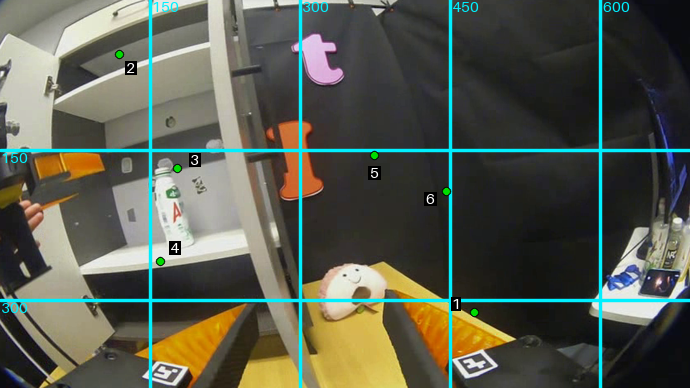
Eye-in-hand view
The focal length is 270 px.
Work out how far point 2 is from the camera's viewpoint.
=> 0.443 m.
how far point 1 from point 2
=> 1.638 m.
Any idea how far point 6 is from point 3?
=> 0.992 m.
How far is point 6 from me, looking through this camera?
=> 1.033 m.
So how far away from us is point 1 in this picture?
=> 0.934 m.
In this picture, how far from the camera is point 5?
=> 1.043 m.
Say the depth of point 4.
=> 0.443 m.
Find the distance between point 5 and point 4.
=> 0.853 m.
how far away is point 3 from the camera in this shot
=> 0.706 m.
